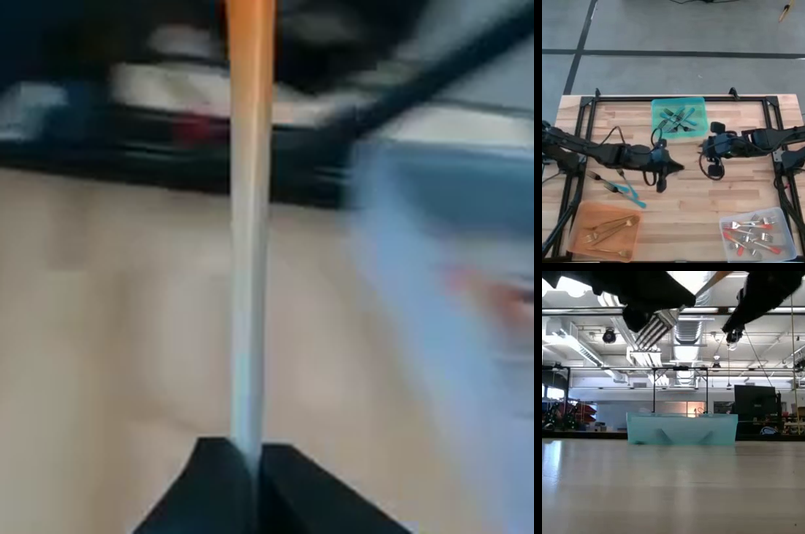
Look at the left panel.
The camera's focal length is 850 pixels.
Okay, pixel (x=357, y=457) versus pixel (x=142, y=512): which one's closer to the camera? pixel (x=142, y=512)
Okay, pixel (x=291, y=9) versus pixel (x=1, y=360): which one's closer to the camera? pixel (x=291, y=9)
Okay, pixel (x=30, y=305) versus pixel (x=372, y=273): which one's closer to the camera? pixel (x=30, y=305)
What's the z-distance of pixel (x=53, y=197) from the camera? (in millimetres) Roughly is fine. approximately 514 mm
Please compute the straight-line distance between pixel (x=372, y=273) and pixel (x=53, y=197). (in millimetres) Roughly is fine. approximately 197 mm
